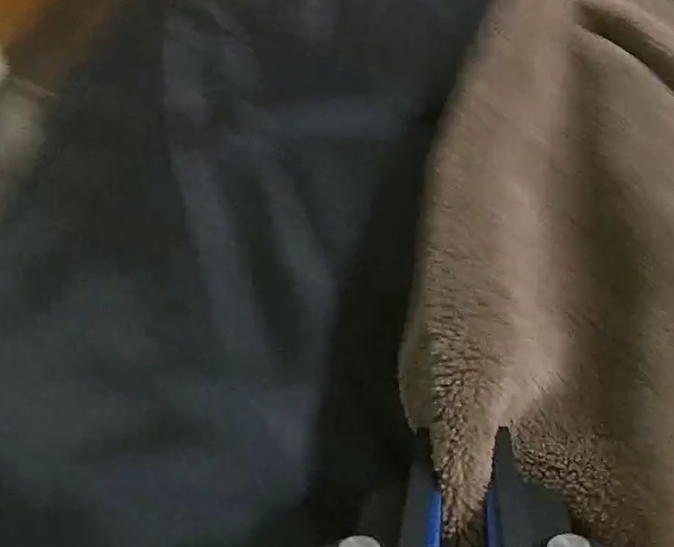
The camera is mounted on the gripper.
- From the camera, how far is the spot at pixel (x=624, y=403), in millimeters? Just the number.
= 119
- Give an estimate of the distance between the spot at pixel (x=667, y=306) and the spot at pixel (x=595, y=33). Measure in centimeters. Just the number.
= 16.4
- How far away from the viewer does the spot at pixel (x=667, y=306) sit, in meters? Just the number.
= 0.129
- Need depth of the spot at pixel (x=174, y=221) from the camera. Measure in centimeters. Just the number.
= 20.3
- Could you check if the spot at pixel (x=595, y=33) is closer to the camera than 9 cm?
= no
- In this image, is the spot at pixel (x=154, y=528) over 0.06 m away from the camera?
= yes
